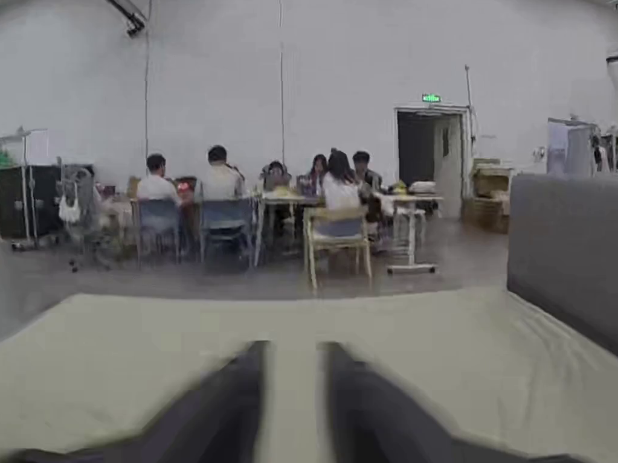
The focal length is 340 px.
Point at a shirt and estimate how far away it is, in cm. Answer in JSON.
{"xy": [222, 182], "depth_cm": 317.7}
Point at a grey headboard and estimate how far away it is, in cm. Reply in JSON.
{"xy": [572, 224], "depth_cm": 91.4}
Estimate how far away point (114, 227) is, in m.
3.824
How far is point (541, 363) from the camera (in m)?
0.727
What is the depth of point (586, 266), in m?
0.836
